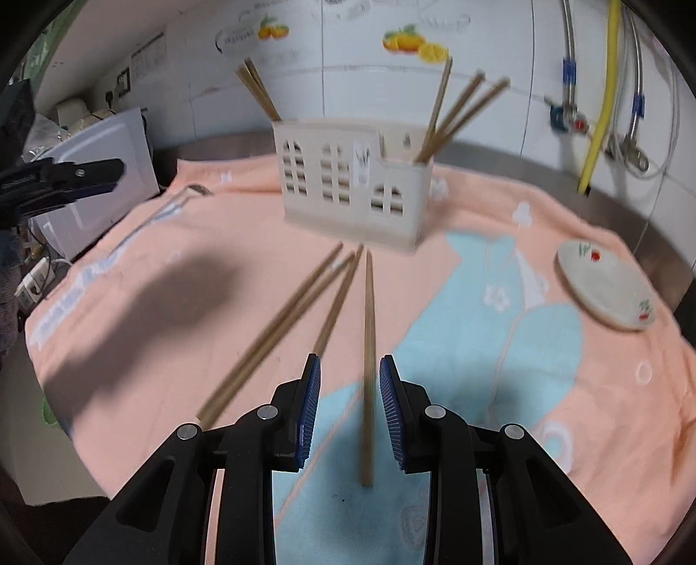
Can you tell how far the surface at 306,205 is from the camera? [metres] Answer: Approx. 0.329 m
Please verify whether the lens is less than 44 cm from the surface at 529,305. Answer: Yep
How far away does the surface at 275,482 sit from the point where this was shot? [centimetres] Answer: Approx. 13.3 cm
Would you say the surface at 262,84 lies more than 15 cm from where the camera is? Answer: Yep
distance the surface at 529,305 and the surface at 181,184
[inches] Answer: Approx. 28.0 in
